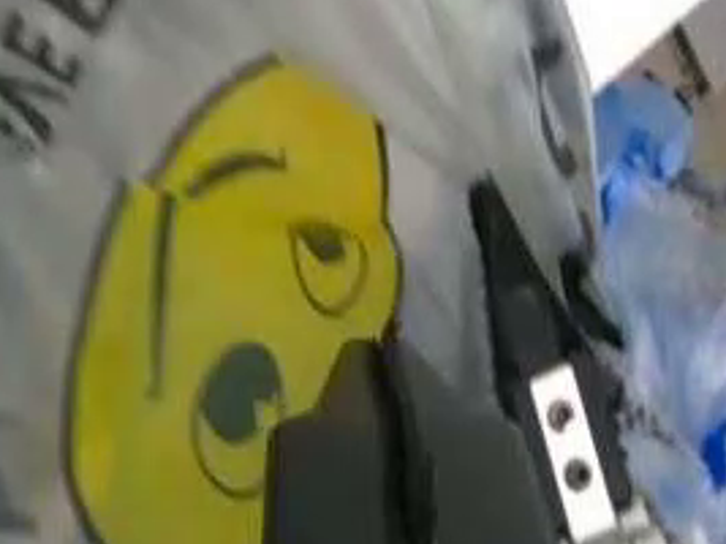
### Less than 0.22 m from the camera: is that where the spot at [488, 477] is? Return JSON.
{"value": true}

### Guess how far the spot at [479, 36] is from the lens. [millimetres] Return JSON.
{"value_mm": 180}

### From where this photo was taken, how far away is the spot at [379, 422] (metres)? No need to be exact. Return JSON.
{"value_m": 0.12}

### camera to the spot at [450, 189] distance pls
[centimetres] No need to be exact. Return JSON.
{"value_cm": 20}

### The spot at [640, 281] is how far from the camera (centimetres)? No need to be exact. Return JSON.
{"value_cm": 106}

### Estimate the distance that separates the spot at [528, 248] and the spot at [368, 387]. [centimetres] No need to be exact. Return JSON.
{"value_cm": 8}

